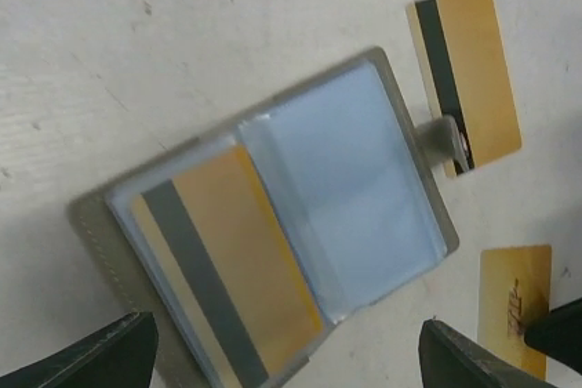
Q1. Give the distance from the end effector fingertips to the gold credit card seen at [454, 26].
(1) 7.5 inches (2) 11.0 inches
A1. 1

